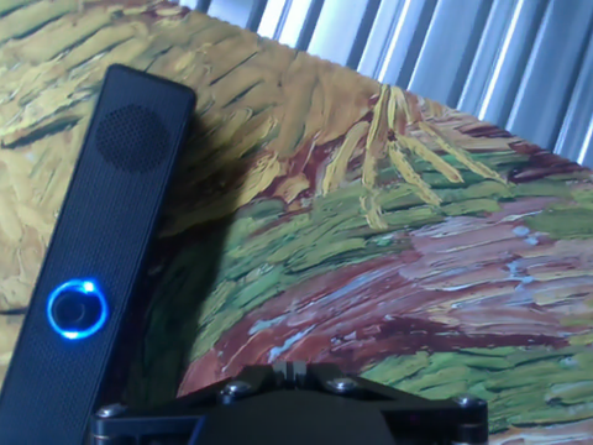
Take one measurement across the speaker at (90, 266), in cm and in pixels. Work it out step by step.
Physical size ≈ 6.1 cm
Endpoints: (46, 252), (140, 283)
Size in the image = √((140 - 46)² + (283 - 252)²) = 99 px
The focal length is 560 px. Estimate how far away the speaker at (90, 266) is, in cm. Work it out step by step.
Distance = focal length · physical size / size in the image = 560 · 6.1 / 99 = 34.5 cm
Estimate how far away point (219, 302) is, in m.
0.409
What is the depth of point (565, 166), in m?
0.412
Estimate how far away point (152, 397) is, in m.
0.406
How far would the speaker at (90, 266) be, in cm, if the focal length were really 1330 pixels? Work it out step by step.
Distance = focal length · physical size / size in the image = 1330 · 6.1 / 99 = 81.9 cm
